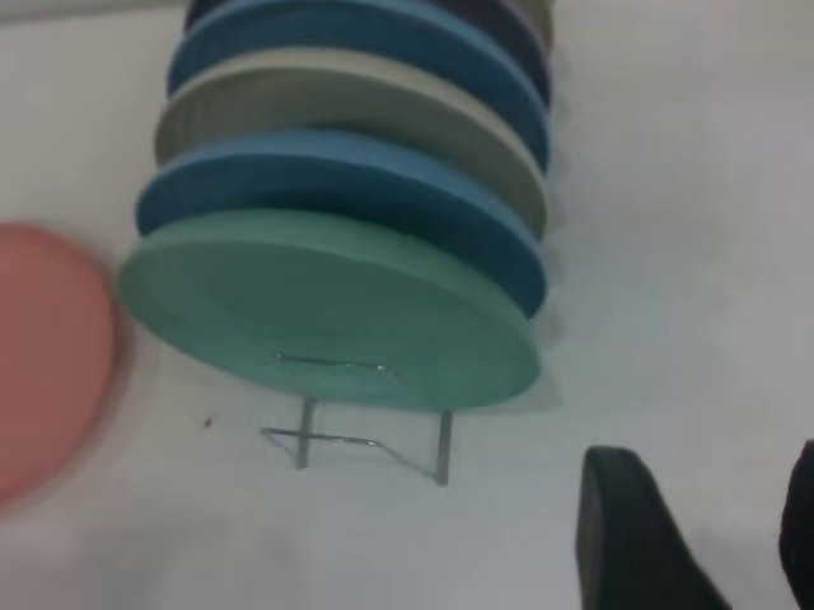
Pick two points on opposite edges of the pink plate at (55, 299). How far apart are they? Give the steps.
True size: about 15.9 cm
Edges: (57, 237), (57, 472)
Apparent size = 472 - 237 = 235 px
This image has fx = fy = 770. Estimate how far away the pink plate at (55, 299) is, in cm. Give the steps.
Depth = focal length * true size / apparent size = 770 * 15.9 / 235 = 52.1 cm
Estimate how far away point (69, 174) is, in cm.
56.5
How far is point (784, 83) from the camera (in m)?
0.489
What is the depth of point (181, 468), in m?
0.468
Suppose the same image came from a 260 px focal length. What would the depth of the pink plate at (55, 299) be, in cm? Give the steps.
Depth = focal length * true size / apparent size = 260 * 15.9 / 235 = 17.6 cm
